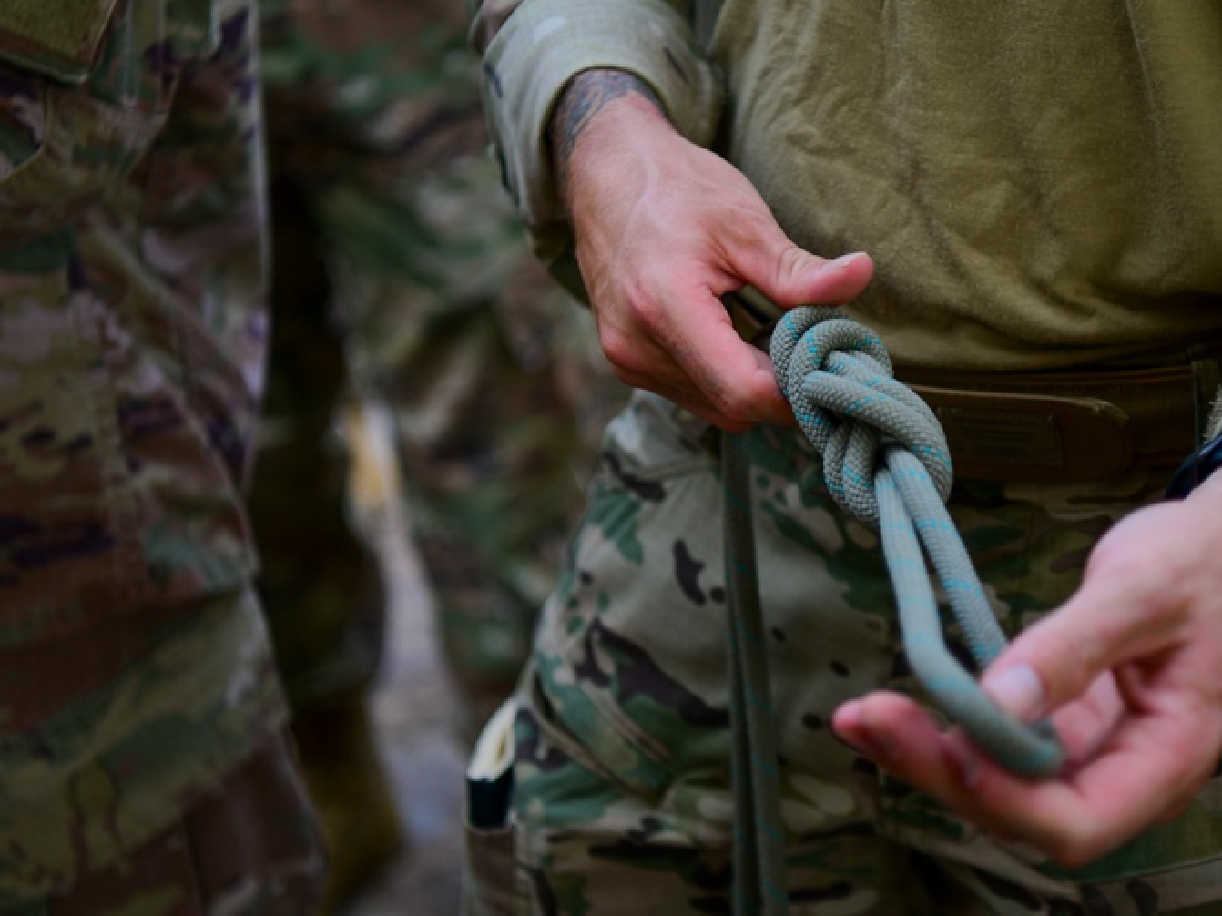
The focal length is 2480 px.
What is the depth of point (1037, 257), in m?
0.917
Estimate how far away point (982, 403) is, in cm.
90.8
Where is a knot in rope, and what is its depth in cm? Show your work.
Position in the image: (906, 512)
Opposite edges: (807, 308), (1022, 774)
Span in the image = sqrt((1022 - 807)**2 + (774 - 308)**2) = 513 px
Physical span ~ 16.8 cm
Distance from the camera = focal length * physical span / span in the image = 2480 * 16.8 / 513 = 81.2 cm
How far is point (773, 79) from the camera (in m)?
0.972
